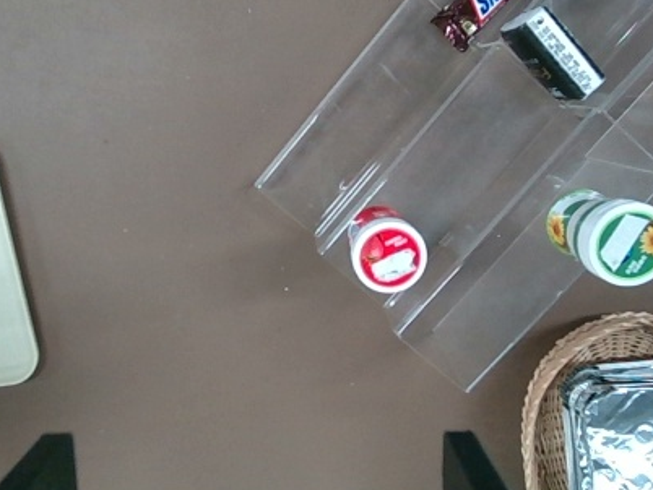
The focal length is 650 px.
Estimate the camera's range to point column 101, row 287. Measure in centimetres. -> Approx. 63.4 cm.
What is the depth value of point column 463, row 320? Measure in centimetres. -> Approx. 63.2 cm.
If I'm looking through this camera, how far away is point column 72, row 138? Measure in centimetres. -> Approx. 60.0 cm.
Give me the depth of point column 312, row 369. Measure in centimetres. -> Approx. 65.5 cm.
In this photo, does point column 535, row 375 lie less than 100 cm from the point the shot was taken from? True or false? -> True.
